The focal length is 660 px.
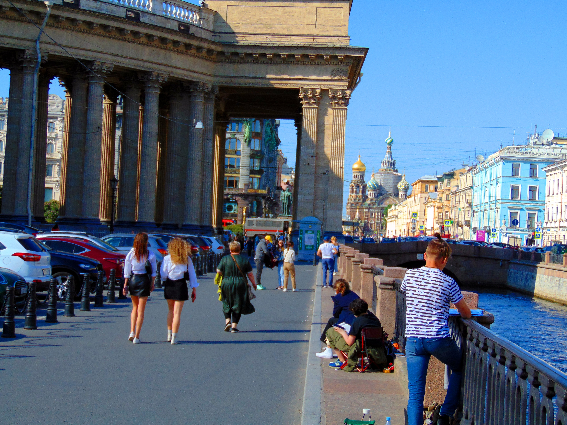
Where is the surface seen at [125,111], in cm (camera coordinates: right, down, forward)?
(-970, -621, 4078)

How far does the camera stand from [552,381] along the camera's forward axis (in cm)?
389

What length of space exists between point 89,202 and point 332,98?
16169 mm

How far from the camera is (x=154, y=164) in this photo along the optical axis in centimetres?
4025

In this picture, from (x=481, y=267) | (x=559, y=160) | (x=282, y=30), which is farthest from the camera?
(x=559, y=160)

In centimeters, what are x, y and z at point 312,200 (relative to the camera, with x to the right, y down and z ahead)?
(185, -79, 4241)

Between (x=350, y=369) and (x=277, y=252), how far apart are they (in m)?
31.3

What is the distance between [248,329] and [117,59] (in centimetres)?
2886

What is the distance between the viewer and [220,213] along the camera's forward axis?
51.8m

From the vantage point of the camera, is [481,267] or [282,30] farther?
[481,267]

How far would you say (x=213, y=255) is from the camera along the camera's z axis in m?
31.1

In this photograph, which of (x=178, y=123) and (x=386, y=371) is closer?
(x=386, y=371)

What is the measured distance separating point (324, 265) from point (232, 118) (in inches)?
2278

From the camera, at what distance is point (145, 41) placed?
129 feet

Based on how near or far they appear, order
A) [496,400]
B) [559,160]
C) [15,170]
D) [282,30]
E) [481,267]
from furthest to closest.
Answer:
[559,160] > [481,267] > [282,30] > [15,170] > [496,400]

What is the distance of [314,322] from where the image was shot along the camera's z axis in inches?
540

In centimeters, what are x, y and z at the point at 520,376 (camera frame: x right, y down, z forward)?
(162, 112, 454)

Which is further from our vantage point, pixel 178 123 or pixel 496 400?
pixel 178 123

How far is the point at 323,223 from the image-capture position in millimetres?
42375

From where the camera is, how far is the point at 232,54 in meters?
41.9

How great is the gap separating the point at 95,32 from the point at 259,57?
10.1 m

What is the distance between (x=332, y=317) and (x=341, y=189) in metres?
32.0

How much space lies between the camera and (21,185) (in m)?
36.1
